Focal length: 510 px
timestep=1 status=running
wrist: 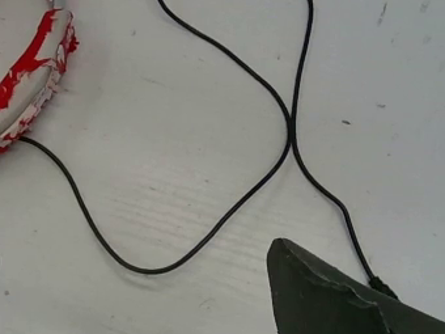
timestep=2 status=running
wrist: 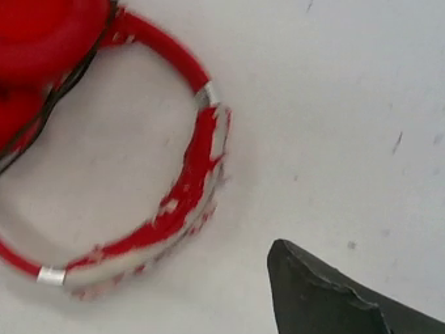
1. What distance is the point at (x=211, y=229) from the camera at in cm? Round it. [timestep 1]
The depth is 27 cm.
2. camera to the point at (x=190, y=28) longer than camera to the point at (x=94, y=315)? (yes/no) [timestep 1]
Yes
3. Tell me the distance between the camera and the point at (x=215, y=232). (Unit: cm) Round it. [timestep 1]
That's 27 cm.
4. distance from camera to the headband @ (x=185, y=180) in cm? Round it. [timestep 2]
Depth: 29 cm.
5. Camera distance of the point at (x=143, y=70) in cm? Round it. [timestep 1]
Somewhere near 29 cm.
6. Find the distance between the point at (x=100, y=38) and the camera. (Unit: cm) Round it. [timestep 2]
The point at (x=100, y=38) sits about 29 cm away.
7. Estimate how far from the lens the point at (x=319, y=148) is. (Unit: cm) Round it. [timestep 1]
29 cm.
